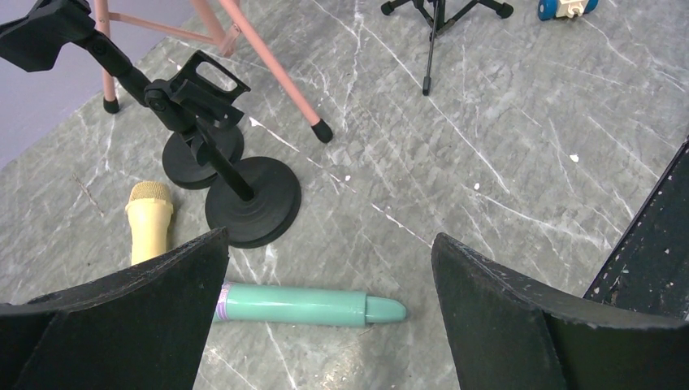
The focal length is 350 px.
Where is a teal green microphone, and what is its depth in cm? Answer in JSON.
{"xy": [249, 302], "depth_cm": 33.0}
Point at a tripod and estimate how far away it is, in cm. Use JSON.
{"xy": [439, 28], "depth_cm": 46.7}
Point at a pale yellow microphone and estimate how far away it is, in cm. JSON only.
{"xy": [149, 206], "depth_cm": 39.2}
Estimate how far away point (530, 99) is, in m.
0.410
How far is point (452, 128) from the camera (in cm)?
41.3
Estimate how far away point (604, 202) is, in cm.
34.3
